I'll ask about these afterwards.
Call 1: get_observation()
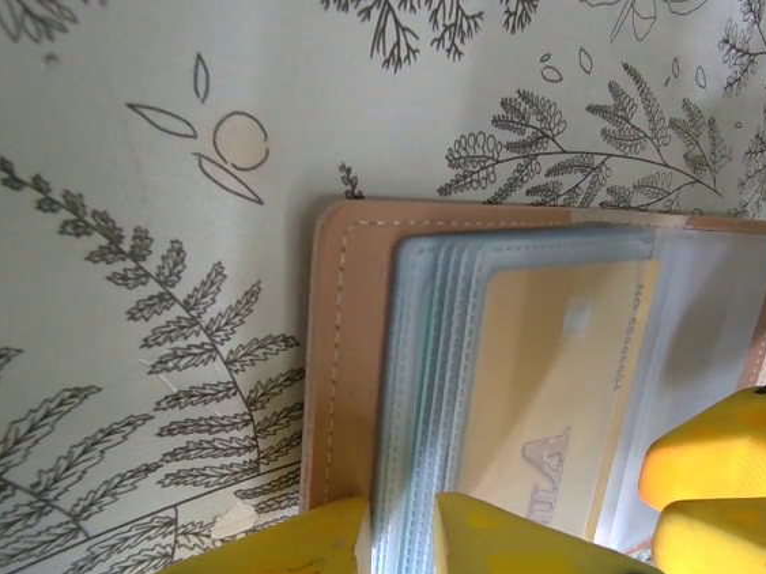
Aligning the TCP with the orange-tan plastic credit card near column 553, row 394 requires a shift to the right.
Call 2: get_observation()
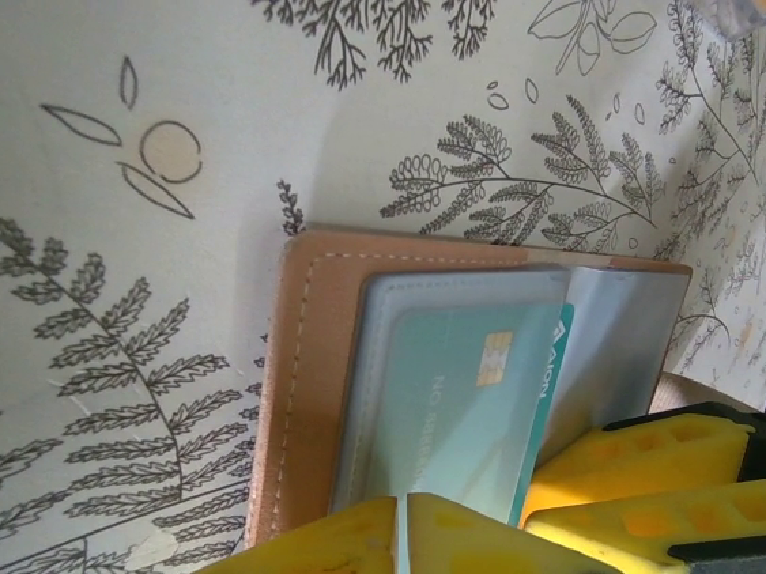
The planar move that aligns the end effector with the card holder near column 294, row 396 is 2 cm to the left and 3 cm up.
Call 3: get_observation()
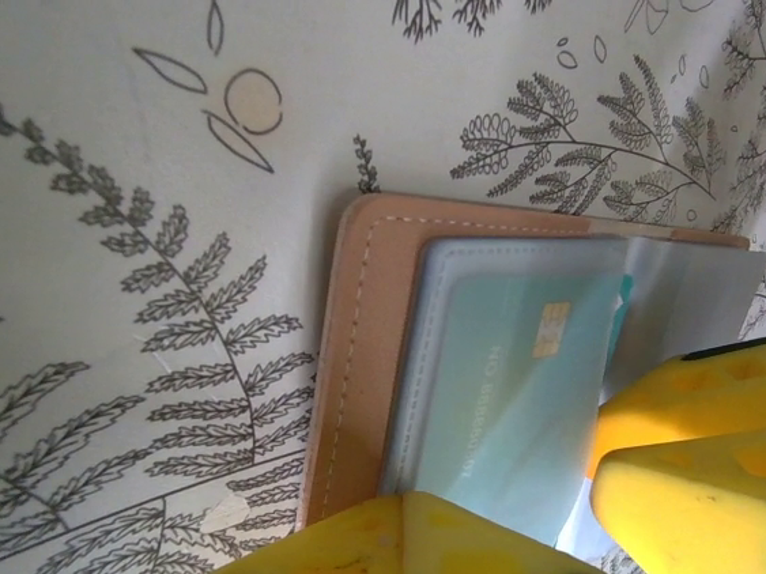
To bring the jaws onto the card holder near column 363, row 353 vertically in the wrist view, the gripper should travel 3 cm up.
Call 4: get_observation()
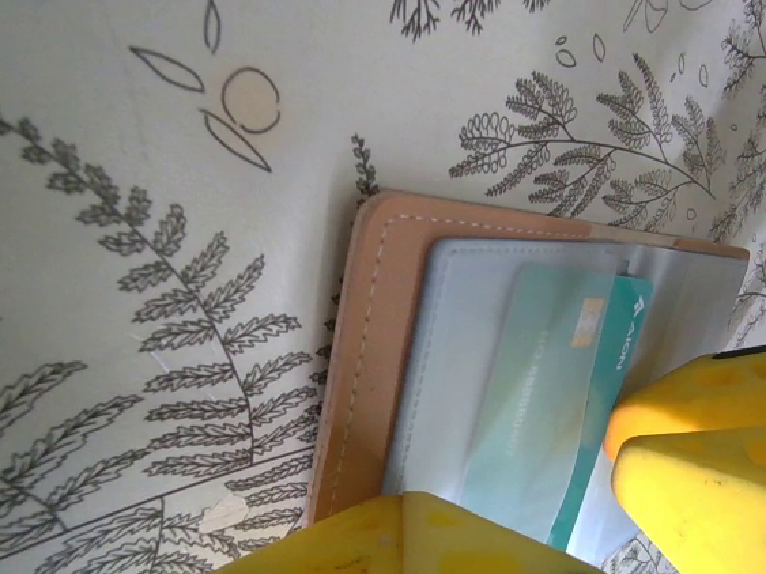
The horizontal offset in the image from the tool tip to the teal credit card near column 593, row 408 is 5 cm to the right.
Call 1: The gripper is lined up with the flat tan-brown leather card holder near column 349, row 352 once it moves 1 cm to the left and 3 cm up.
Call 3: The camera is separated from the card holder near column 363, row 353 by 8 cm.
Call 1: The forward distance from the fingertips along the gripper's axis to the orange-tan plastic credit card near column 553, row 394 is 2 cm.
